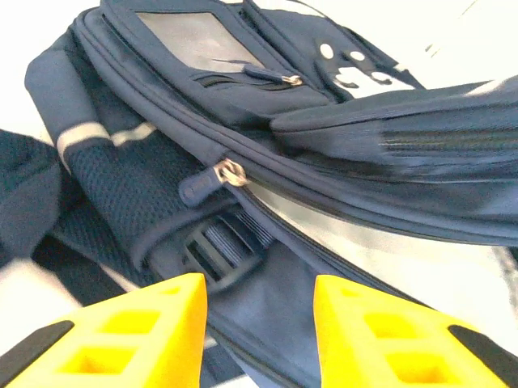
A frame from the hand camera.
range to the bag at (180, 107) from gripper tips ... 5 in
